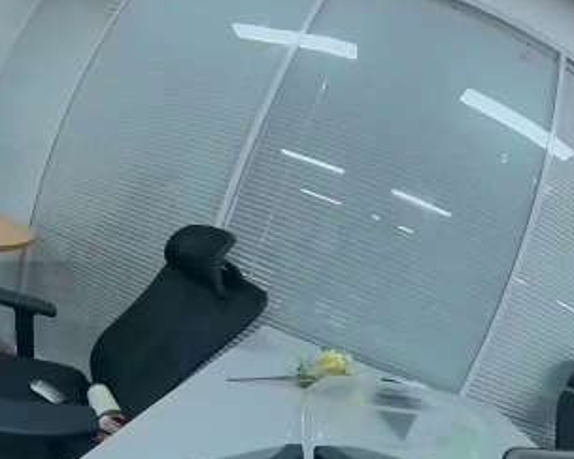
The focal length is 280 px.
- How far is pixel (287, 208) from where the picture was taken? Use centimetres. Format: JSON
- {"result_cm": 102.9}
- How far is pixel (461, 187) from where the picture was taken? Use centimetres. Format: JSON
- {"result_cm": 95.3}
- How far is pixel (146, 414) from where the picture was taken? Use centimetres. Format: JSON
- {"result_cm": 30.0}
- How far is pixel (270, 252) from where the picture was taken? Use centimetres. Format: JSON
- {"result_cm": 101.3}
- How far is pixel (185, 454) from where the picture was taken? Use centimetres. Format: JSON
- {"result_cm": 25.2}
- How far is pixel (272, 59) from where the picture was taken? Use centimetres. Format: JSON
- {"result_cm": 114.2}
